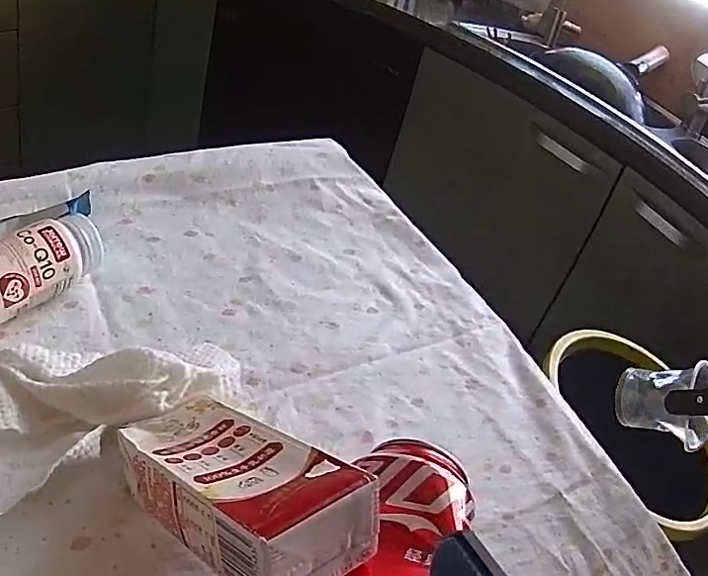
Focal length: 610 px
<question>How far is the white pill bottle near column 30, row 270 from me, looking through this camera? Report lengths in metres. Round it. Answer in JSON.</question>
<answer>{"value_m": 0.31}</answer>
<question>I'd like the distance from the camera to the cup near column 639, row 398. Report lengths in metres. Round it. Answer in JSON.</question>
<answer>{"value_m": 0.49}</answer>
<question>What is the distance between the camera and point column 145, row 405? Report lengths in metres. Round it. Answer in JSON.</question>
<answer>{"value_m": 0.27}</answer>
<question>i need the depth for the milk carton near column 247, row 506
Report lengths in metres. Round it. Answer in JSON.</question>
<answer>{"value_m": 0.19}</answer>
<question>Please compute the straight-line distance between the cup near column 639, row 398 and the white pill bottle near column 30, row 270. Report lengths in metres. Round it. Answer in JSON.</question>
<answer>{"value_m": 0.48}</answer>
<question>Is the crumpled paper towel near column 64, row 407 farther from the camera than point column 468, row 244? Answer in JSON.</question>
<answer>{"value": false}</answer>
